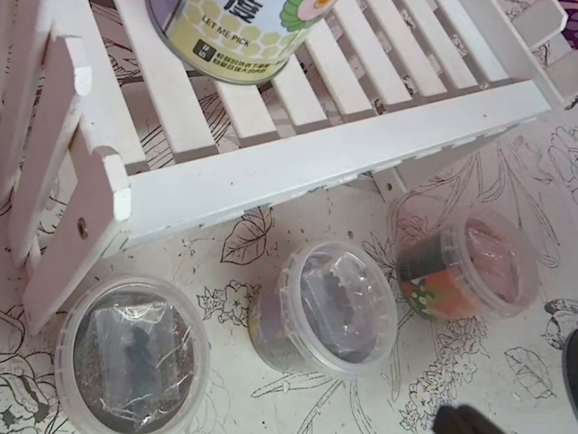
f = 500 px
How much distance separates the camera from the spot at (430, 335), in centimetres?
Roughly 40.9 cm from the viewpoint.

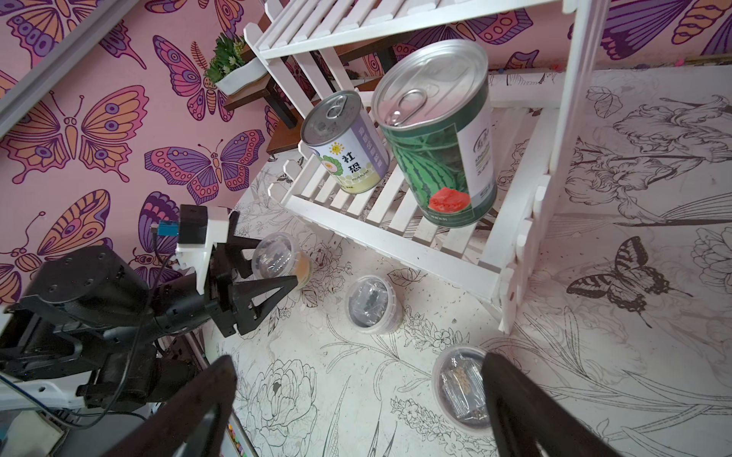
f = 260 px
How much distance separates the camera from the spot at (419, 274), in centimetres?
Roughly 37.6 cm from the viewpoint.

